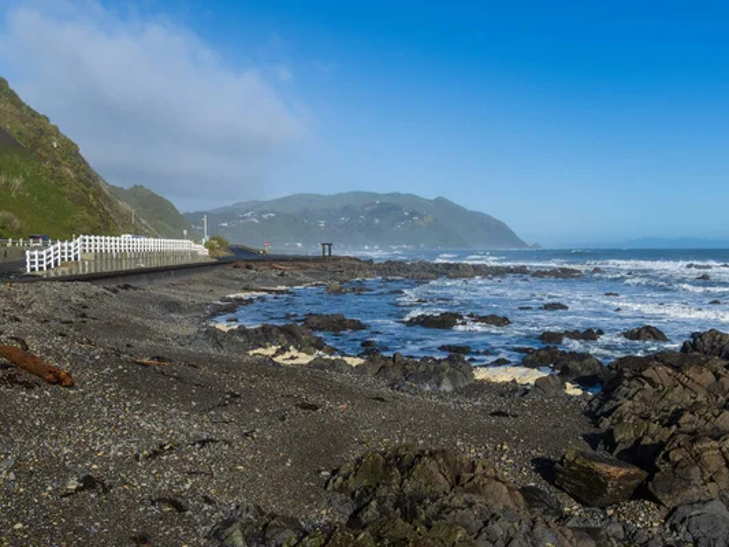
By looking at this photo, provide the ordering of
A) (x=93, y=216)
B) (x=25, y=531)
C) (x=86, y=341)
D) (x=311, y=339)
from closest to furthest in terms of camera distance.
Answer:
(x=25, y=531)
(x=86, y=341)
(x=311, y=339)
(x=93, y=216)

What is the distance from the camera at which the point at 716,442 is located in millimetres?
8269

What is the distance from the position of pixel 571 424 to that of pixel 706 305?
2875cm

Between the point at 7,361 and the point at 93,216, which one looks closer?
the point at 7,361

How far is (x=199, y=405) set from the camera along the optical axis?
9.75m

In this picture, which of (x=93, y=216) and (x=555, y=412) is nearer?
(x=555, y=412)

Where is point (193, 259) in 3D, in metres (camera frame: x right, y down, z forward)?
(-15.33, -1.28, 52.27)

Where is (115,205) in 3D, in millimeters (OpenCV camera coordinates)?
(-33062, -8994, 77648)

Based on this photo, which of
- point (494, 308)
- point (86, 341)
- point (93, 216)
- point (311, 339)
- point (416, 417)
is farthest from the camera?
point (93, 216)

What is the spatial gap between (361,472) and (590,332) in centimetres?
1794

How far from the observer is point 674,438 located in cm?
849

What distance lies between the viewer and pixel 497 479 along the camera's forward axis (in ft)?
24.1

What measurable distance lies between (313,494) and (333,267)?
57.5 metres

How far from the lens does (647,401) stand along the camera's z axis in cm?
1182

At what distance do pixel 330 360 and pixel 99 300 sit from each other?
1046 centimetres

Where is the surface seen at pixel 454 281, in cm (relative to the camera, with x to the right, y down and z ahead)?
(923, 77, 5884)

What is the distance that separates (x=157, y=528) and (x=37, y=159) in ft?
199

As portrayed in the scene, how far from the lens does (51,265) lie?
91.7 feet

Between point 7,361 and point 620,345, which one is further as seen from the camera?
point 620,345

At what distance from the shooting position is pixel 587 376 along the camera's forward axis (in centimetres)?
1602

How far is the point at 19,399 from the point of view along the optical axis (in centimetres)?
843

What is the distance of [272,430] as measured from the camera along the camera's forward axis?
9207mm

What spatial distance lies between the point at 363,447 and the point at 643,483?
4.02 metres
